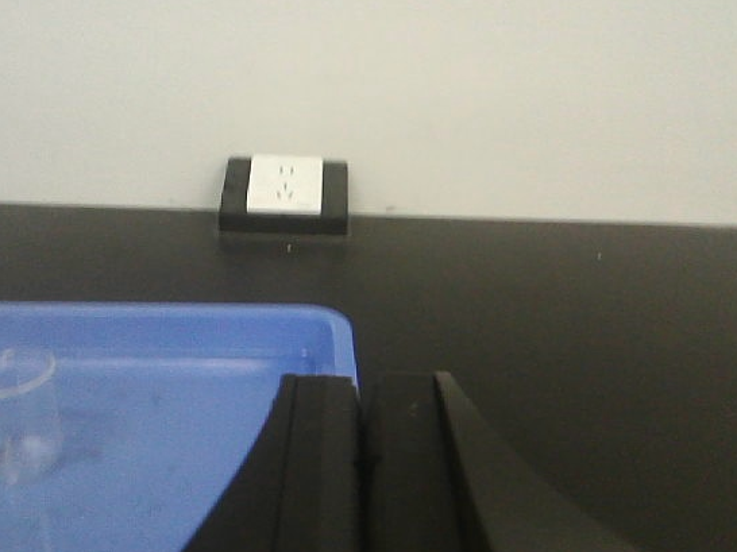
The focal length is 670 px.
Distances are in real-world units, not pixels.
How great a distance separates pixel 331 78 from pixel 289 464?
737 millimetres

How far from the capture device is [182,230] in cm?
72.7

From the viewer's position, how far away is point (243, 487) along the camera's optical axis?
0.283 feet

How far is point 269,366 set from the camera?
0.493 meters

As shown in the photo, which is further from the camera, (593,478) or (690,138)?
(690,138)

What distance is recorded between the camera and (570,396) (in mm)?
494

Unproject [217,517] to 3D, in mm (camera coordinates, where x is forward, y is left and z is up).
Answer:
(80, 18, -28)

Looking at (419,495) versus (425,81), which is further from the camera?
(425,81)

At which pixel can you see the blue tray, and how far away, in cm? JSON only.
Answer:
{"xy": [201, 323], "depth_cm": 49.0}

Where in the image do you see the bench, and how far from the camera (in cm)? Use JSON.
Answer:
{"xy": [581, 309], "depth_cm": 62.0}

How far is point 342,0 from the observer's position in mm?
746

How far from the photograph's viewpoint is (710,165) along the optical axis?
2.766 ft

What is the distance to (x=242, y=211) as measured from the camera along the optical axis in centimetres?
73.1

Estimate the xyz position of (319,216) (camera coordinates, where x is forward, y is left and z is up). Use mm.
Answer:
(730, 54, 66)

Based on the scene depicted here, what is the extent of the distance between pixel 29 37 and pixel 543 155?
0.622m

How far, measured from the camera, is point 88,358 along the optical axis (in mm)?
490

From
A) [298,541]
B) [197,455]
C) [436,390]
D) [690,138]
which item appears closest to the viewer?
[298,541]

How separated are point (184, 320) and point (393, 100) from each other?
0.424 meters
